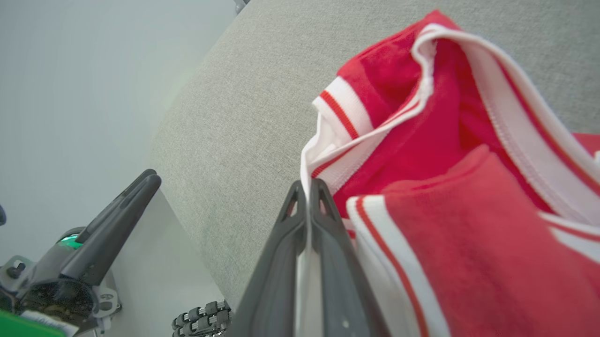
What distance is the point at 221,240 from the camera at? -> 244 millimetres
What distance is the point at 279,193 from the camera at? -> 219 millimetres
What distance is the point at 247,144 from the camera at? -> 269 millimetres
